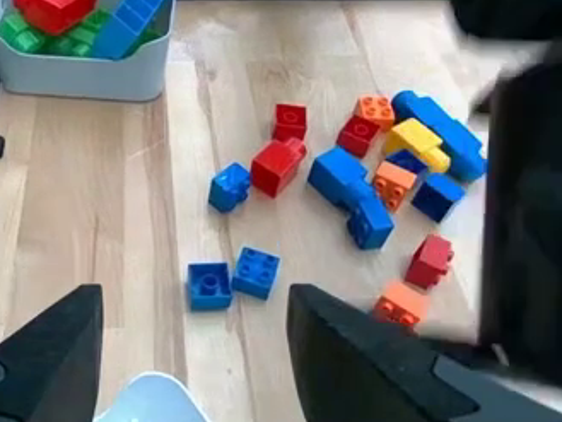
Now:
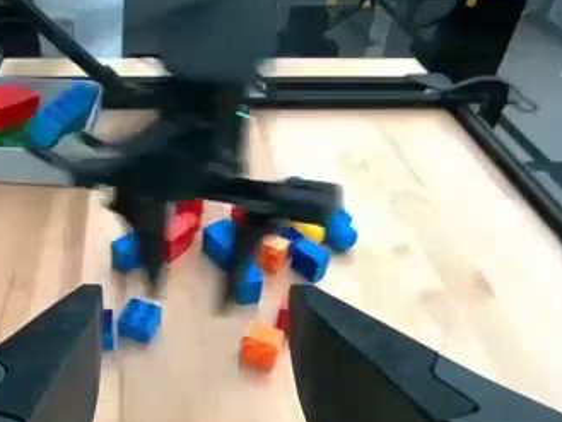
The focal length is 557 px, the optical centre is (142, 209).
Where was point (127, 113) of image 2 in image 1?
[198, 6]
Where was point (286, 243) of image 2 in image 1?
[408, 176]
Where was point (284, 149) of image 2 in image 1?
[387, 53]
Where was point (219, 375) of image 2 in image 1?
hidden
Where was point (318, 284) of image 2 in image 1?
[445, 223]
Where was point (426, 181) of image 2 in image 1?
hidden
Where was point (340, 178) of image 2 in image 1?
[451, 88]
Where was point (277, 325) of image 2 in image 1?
[408, 275]
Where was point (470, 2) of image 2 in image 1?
out of view
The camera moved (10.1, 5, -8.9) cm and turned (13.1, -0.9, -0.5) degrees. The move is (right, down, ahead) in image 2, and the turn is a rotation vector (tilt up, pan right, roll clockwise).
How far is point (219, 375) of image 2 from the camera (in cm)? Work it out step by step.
In image 1: hidden, so can't triangulate
Depth by eye ≈ 48.7 cm
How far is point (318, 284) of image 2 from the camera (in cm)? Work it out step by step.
In image 1: (445, 223)
Lens distortion: small
Without the rotation = (445, 223) rotated by (-13.1, 0.9, 0.5) degrees = (466, 357)
Shift in x = 466 - 318 = 148 px
Pixels from centre = 466 - 142 = 324 px
Depth = (focal length · move right - pixels from centre · move ahead) / shift = (557 · 10.1 - 324 · (-8.9)) / 148 = (5625.7 - (-2883.6)) / 148 = 8509.3 / 148 = 57.5 cm
